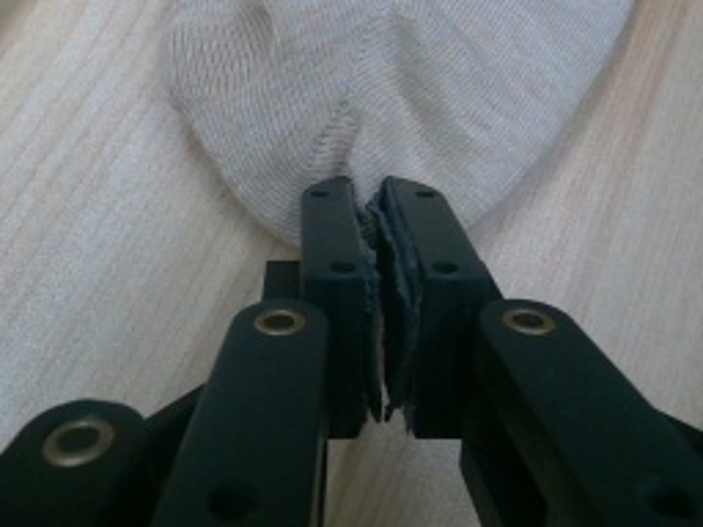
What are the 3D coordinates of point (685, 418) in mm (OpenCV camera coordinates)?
(60, 28, 112)

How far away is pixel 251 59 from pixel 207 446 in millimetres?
76

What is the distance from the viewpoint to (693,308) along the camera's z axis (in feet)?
0.385

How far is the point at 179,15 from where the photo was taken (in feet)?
0.375

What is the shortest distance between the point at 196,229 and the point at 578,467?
0.262ft

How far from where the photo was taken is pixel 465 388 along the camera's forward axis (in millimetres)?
79

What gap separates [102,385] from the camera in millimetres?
102

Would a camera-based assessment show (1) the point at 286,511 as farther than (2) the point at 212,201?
No

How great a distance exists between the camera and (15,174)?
0.110 meters

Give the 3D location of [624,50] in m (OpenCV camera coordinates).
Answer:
(0.059, -0.046, 0.130)

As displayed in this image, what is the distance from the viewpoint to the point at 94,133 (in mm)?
114

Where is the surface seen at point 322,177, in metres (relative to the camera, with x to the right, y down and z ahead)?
(-0.005, -0.015, 0.103)

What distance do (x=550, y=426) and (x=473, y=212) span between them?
56 millimetres

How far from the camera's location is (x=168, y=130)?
11.4cm

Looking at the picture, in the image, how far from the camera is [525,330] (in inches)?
2.77

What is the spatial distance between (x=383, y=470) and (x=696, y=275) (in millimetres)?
72

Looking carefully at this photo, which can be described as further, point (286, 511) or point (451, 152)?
point (451, 152)

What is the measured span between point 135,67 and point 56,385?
6.4 centimetres

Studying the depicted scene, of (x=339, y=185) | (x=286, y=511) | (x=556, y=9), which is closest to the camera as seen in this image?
(x=286, y=511)

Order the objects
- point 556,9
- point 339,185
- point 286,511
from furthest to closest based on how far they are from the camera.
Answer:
point 556,9 → point 339,185 → point 286,511

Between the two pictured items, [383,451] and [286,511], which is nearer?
[286,511]

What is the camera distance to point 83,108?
0.115m
